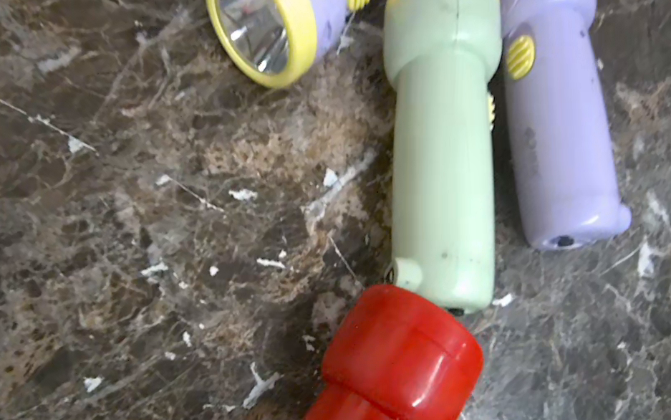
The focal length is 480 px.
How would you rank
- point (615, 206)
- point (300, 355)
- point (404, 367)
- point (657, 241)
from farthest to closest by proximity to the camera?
point (657, 241) → point (615, 206) → point (300, 355) → point (404, 367)

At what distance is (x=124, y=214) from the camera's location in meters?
0.17

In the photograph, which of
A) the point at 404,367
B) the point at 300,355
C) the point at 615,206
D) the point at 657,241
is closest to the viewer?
the point at 404,367

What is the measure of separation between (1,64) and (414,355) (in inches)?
6.74

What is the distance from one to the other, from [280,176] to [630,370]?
0.17 metres

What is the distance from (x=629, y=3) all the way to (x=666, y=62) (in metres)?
0.04

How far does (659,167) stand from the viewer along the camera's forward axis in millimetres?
253

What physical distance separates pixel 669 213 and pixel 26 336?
0.28m

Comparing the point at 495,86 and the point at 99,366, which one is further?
the point at 495,86

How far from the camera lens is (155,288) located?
162 millimetres

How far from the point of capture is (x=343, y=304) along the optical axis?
17.9 centimetres

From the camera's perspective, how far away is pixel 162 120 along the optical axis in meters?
0.18

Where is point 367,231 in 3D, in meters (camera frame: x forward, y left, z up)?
(0.193, -0.012, -0.009)

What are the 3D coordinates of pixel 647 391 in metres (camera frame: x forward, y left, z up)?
(0.205, -0.136, -0.075)

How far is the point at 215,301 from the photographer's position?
166 millimetres

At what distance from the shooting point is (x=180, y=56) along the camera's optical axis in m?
0.20

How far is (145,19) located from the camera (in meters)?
0.20

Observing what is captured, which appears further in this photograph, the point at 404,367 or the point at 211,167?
the point at 211,167

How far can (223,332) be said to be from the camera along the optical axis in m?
0.16

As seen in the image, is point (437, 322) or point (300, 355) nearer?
point (437, 322)

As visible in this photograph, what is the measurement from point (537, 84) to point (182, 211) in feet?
0.48

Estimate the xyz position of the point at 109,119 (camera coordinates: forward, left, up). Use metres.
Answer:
(0.180, 0.083, 0.030)
